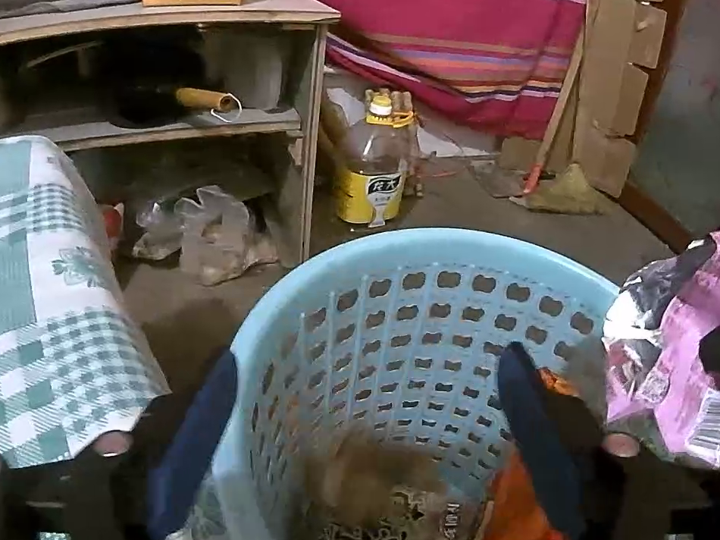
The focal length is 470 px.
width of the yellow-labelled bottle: 6.0 inches
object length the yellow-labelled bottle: 12.0 inches
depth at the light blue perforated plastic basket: 11.5 inches
